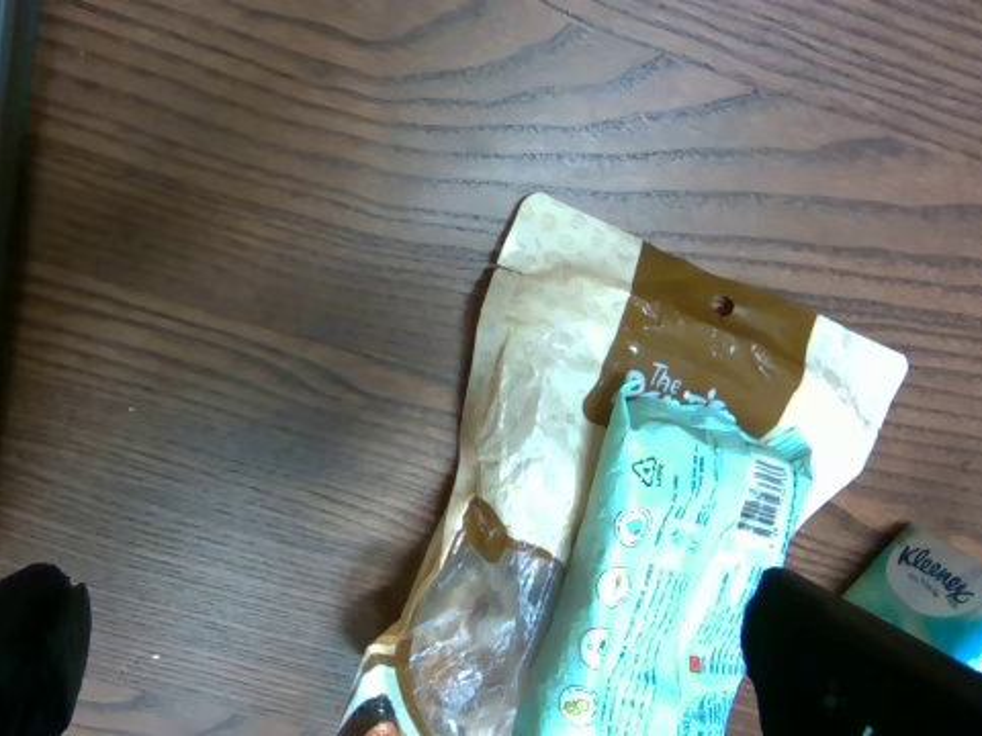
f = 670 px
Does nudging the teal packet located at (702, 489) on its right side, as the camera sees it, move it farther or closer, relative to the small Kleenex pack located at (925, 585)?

farther

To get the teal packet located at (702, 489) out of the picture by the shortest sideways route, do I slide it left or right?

right

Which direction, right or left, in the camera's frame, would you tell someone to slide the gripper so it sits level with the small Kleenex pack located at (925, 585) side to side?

right

